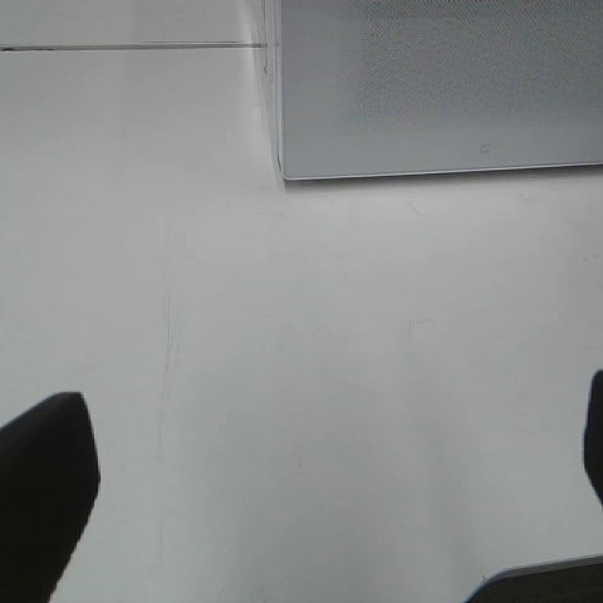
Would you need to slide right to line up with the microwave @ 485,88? yep
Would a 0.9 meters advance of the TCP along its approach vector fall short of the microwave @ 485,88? nope
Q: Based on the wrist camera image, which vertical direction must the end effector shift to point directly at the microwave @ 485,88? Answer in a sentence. In my own camera frame, to point at the microwave @ 485,88 I have to go up.
